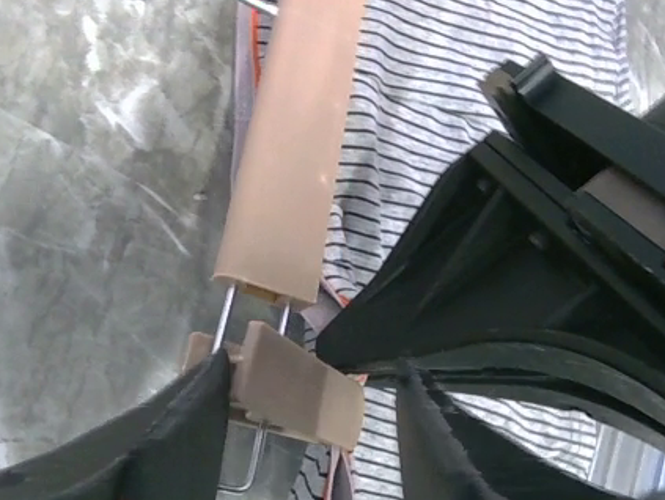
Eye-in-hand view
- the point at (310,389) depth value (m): 0.17
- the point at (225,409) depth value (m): 0.14
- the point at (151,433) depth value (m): 0.09
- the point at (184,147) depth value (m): 0.23
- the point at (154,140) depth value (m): 0.22
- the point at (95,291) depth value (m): 0.21
